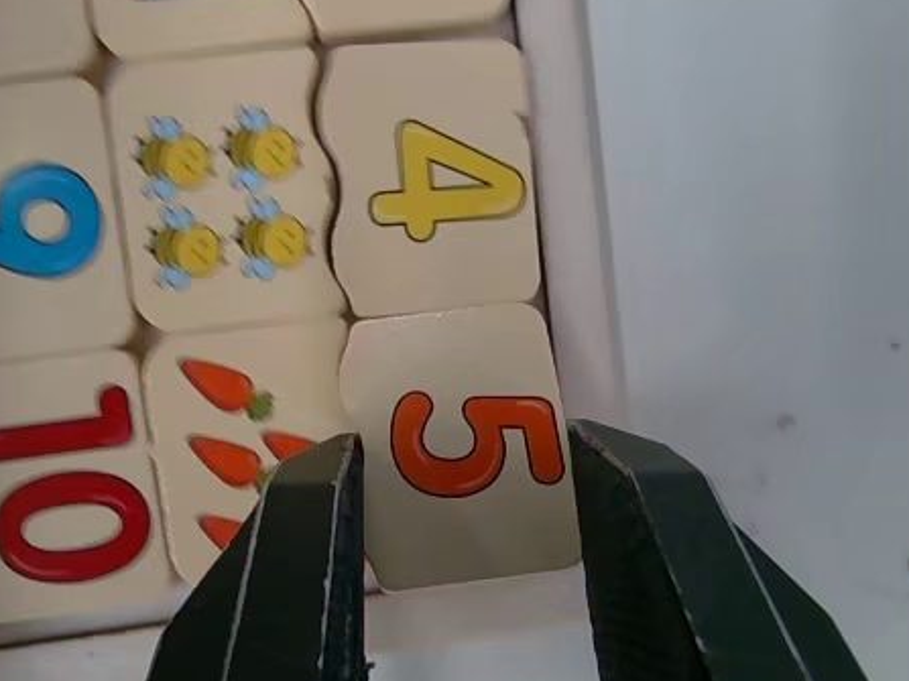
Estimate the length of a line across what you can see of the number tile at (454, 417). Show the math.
Real size ≈ 3.7 cm
Opposite edges: (440, 313), (476, 579)
Size in the image = √((476 - 440)² + (579 - 313)²) = 268 px
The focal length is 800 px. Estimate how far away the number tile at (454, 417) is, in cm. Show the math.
Distance = focal length · real size / size in the image = 800 · 3.7 / 268 = 11.0 cm
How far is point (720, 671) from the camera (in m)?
0.060
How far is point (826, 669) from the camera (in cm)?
6.1
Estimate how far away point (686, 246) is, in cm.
11.2
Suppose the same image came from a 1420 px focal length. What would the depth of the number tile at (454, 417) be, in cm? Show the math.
Distance = focal length · real size / size in the image = 1420 · 3.7 / 268 = 19.6 cm
